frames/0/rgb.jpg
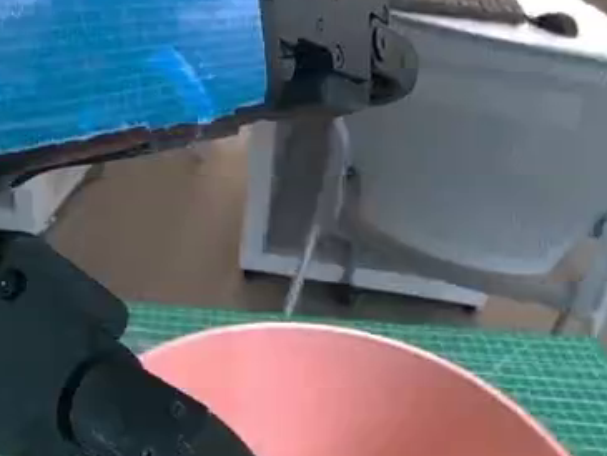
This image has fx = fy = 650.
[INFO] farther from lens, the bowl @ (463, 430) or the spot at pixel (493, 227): The spot at pixel (493, 227).
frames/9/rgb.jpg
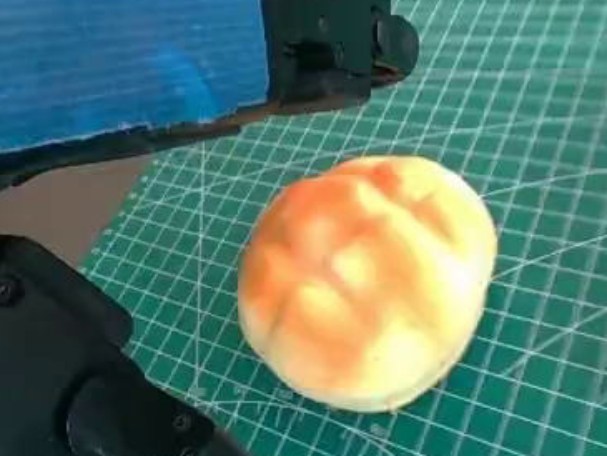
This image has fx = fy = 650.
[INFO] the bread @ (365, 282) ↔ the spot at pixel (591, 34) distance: 153 millimetres.
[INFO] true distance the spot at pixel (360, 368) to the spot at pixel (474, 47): 159 millimetres.
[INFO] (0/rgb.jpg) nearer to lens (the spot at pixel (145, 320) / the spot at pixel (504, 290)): The spot at pixel (145, 320).
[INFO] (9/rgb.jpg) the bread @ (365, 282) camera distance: 168 millimetres.
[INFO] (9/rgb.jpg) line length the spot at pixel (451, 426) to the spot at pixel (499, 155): 99 millimetres.
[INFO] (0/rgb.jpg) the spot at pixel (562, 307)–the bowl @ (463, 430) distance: 901 millimetres.
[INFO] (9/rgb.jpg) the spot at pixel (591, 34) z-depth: 253 millimetres.
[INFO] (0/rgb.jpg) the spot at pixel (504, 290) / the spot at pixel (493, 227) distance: 132 millimetres.
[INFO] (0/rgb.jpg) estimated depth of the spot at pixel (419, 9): 1056 millimetres.
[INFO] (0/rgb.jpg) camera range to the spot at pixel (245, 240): 1559 millimetres.
